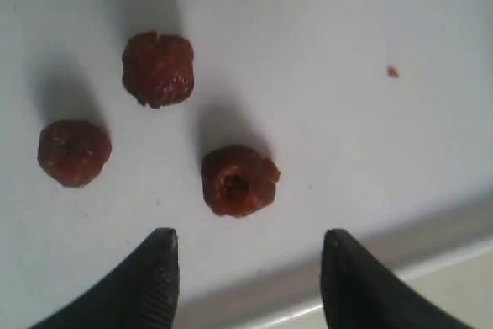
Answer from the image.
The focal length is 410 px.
Input: Would the gripper have to move left or right to meet the tray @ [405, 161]?
a) left b) right
Output: b)
Input: The tray: how far in front of the fingers, along the direction the hand points?
a) 0.058 m b) 0.097 m c) 0.164 m d) 0.277 m
Output: a)
Input: Vertical offset of the tray w.r.t. gripper axis, gripper frame.
Output: up by 0.004 m
